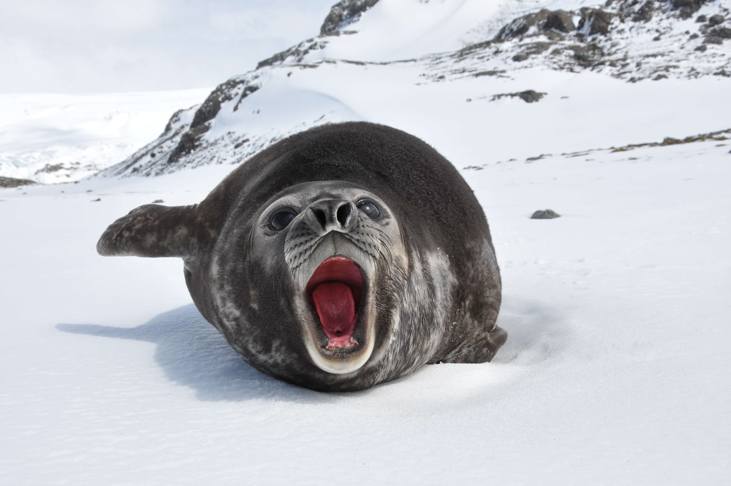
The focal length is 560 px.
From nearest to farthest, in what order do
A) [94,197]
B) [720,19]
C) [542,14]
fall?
[94,197], [720,19], [542,14]

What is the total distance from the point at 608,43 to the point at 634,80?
26.3 feet

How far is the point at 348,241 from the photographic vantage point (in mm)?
2160

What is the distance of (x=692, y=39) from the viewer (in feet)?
112

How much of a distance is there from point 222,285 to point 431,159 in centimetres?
157

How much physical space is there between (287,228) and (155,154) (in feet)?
151

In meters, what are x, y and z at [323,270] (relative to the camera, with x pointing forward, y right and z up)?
(2.25, -0.17, -0.11)

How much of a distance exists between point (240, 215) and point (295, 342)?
993 millimetres

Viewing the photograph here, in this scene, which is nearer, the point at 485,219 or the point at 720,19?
the point at 485,219

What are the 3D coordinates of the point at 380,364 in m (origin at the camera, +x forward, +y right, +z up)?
(2.48, 0.07, -0.54)

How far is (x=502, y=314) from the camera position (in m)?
3.82

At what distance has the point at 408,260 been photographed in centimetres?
258

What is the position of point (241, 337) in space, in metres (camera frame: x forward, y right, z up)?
(2.73, -0.60, -0.46)

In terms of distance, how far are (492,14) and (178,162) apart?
43871 mm

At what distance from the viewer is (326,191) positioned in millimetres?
2543

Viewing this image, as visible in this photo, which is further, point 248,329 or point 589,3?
point 589,3

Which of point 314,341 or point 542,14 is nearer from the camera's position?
point 314,341

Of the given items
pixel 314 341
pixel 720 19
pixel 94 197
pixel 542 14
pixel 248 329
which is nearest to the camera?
pixel 314 341

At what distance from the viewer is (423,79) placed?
38219 mm

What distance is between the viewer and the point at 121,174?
44.4 metres

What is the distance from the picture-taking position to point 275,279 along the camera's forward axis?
2.44 meters

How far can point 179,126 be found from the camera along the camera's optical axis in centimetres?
4916

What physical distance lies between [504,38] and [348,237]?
4850 centimetres
